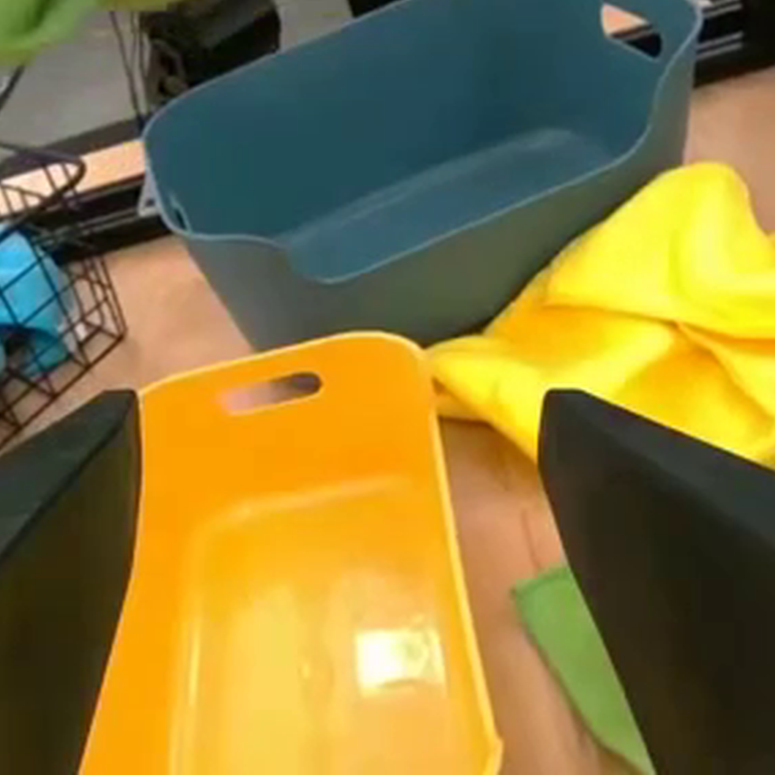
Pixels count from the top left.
In the robot's view, is the teal bin seen at (x=443, y=148) narrower than 10 centimeters? (Y/N) N
What horizontal direction, left or right, takes the teal bin seen at (x=443, y=148) to the orange bin seen at (x=282, y=530) in this picture? Left
Compared to the orange bin seen at (x=282, y=530), which way vertically is the teal bin seen at (x=443, y=148) in the image, down or up? Up
